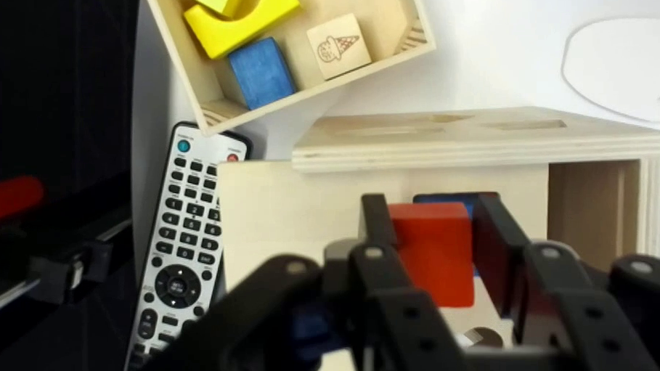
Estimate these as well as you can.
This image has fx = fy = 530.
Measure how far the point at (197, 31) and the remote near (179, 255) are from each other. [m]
0.139 m
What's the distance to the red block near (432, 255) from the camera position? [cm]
16.4 cm
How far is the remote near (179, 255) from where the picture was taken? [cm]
33.9 cm
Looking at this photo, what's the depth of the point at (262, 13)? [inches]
11.8 in
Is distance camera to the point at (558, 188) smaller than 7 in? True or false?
false
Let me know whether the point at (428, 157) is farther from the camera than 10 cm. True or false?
true
